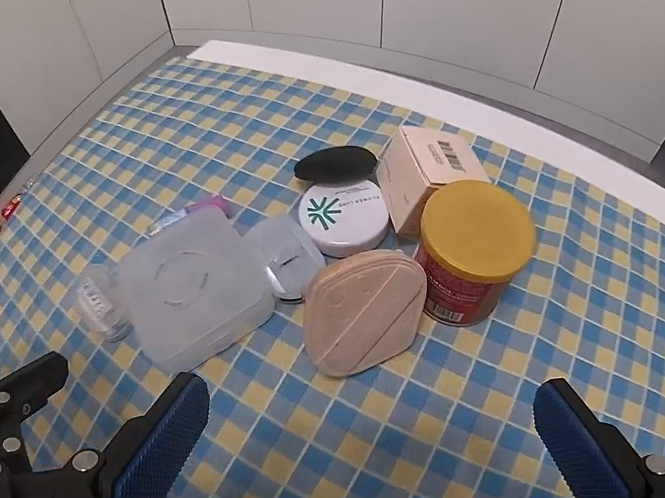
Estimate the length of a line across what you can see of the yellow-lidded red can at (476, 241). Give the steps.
True span ≈ 7.9 cm
Edges: (465, 326), (485, 181)
Span in the image = √((485 - 465)² + (326 - 181)²) = 146 px
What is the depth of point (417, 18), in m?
0.919
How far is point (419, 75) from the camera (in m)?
1.089
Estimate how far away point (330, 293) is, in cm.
17.1
